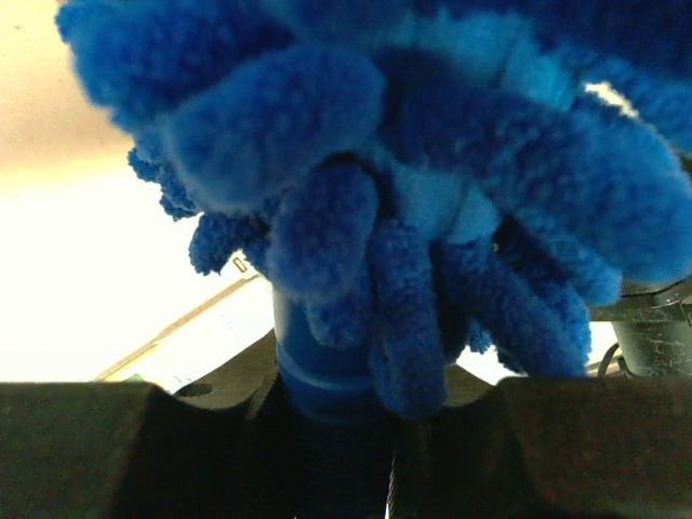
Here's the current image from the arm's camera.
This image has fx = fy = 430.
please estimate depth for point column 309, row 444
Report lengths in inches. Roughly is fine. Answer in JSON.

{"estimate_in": 3}

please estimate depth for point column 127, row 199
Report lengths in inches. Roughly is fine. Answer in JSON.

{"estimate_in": 13}

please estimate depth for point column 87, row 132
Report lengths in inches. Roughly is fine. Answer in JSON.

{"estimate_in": 13}

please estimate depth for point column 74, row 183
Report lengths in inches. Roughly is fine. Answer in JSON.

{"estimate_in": 13}

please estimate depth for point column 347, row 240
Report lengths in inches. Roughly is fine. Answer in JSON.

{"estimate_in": 2}

